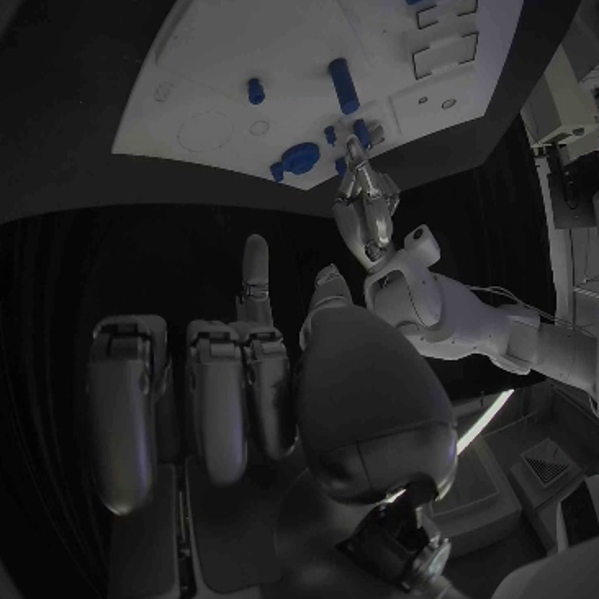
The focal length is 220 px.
Which one's further back, the spot at column 434, row 99 or the spot at column 321, row 84?
A. the spot at column 321, row 84
B. the spot at column 434, row 99
B. the spot at column 434, row 99
For this image, determine the depth of the spot at column 262, row 154.
A. 6.4 inches
B. 11.3 inches
B. 11.3 inches
Which is further into the scene, the spot at column 390, row 130 or the spot at column 270, row 118?
A. the spot at column 270, row 118
B. the spot at column 390, row 130
B. the spot at column 390, row 130
What's the distance to the spot at column 297, row 169 from the camera position?
A. 12.5 inches
B. 4.9 inches
C. 7.9 inches
A. 12.5 inches
how far the spot at column 270, row 118 from the spot at column 434, row 99
A. 2.1 inches
B. 8.4 inches
C. 4.2 inches
B. 8.4 inches
